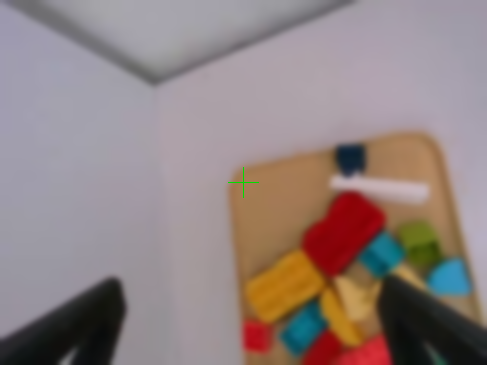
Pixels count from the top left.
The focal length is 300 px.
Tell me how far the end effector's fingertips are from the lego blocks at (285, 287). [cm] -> 28.1
